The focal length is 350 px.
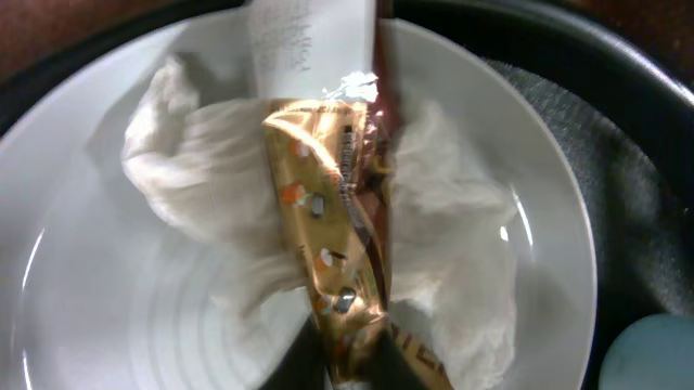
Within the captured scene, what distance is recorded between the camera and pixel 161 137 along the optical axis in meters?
0.093

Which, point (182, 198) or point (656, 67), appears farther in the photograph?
point (656, 67)

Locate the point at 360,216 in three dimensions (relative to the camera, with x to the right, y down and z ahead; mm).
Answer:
(3, 5, 85)

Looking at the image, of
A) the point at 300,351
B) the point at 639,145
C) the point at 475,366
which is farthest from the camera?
the point at 639,145

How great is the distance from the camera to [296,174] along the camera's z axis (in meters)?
0.087

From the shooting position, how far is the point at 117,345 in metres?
0.105

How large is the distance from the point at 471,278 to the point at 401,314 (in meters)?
0.026

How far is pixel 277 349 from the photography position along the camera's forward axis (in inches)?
4.53

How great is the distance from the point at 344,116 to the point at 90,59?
0.210ft

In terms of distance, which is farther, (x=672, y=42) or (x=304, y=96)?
(x=672, y=42)

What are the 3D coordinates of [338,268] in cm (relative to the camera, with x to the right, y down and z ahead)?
(-0.2, 1.7, 8.3)

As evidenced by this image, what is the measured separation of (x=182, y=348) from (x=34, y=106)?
0.254 ft

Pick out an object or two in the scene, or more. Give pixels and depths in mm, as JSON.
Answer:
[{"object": "plate", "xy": [99, 315], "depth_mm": 102}, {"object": "gold-brown foil wrapper", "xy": [326, 218], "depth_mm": 85}]

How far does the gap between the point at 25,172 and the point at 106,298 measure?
41mm

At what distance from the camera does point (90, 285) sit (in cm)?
10.1

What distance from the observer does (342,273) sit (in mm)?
83

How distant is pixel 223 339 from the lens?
0.369 feet

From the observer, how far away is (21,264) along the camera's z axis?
0.091 meters
